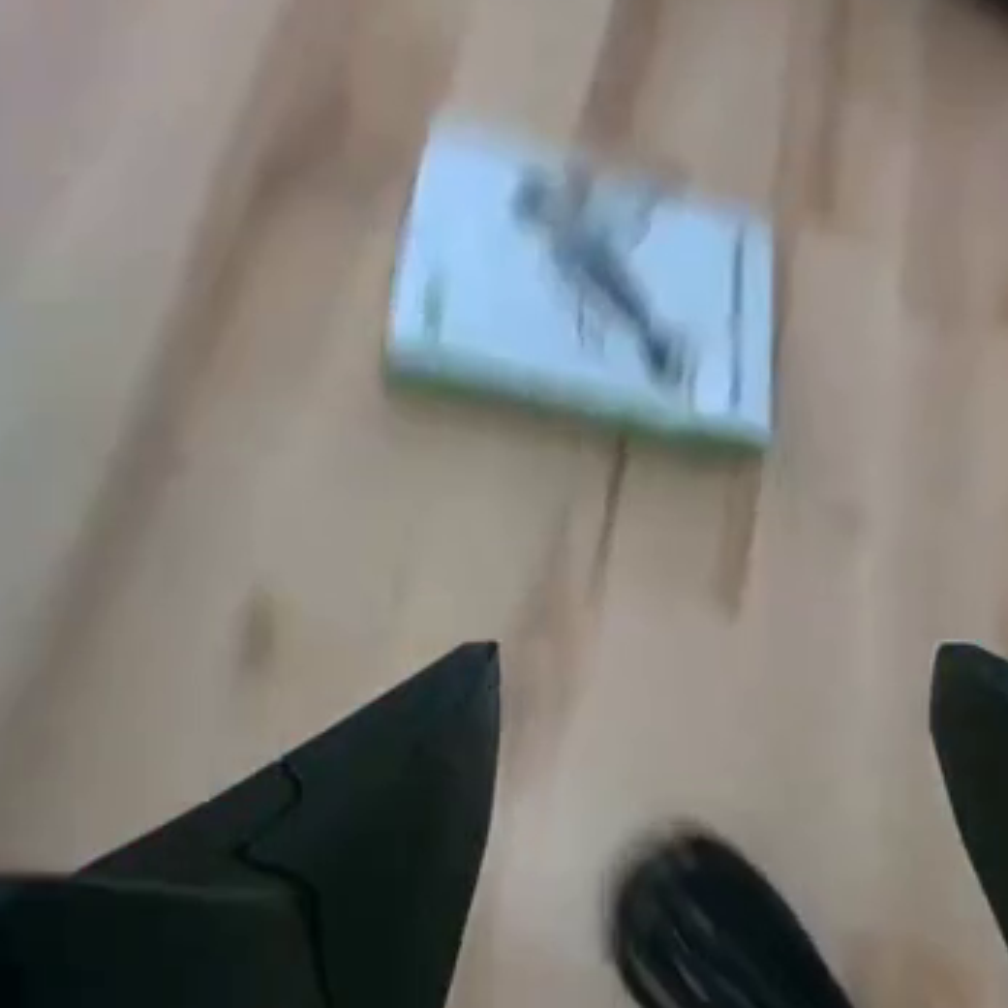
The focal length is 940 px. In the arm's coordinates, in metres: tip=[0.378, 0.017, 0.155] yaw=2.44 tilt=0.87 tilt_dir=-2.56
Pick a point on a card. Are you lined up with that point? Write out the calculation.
Card: at (585, 289)
Spot straight below the gripper: (497, 847)
Offset right in the image ≈ 0.012 m
Offset up in the image ≈ 0.155 m
Image right, in the arm's axes = (cos(yaw), sin(yaw)) = (cos(2.44), sin(2.44)) = (-0.764, 0.645)
Image up, in the arm's axes = (-sin(yaw), cos(yaw)) = (-0.645, -0.764)
Move = offset right · image right + offset up · image up = 0.012 · (-0.764, 0.645) + 0.155 · (-0.645, -0.764) = (-0.109, -0.111) m
New position = tip + move = (0.378, 0.017) + (-0.109, -0.111) = (0.269, -0.094) m
Length of the move = √((-0.109)² + (-0.111)²) = 0.156 m
Lined up (within 0.02 m)? 0.156 ≥ 0.02, so no
